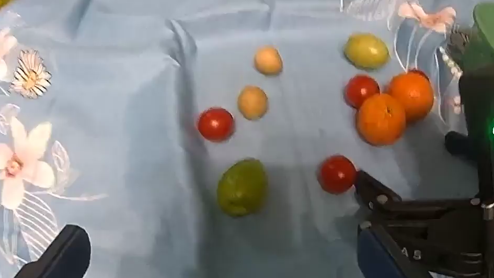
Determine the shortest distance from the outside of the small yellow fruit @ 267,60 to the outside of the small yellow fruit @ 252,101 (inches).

1.2 inches

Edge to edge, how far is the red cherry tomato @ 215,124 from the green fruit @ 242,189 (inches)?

1.3 inches

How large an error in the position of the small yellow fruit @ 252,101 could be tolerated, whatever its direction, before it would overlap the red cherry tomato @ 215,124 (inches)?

0.6 inches

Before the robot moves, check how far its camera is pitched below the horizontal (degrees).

53°

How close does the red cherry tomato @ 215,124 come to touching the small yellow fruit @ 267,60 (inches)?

2.5 inches

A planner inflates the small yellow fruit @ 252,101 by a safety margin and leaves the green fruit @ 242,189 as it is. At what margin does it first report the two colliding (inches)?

2.1 inches

